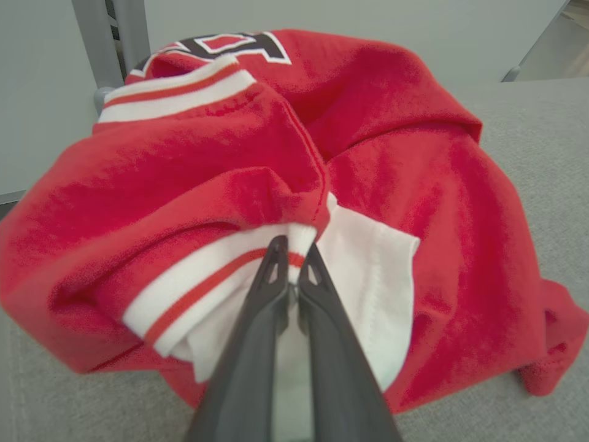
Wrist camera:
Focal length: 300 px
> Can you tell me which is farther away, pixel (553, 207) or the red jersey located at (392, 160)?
I'd go with pixel (553, 207).
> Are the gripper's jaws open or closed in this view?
The gripper's jaws are nearly closed, with their tips pinching the fabric.
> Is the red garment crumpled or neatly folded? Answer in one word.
Crumpled
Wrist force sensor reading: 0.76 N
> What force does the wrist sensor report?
0.76 N
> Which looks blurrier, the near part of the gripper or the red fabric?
The near part of the gripper looks blurrier than the red fabric.
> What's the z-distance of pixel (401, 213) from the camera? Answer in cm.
I'd say 13.2 cm.
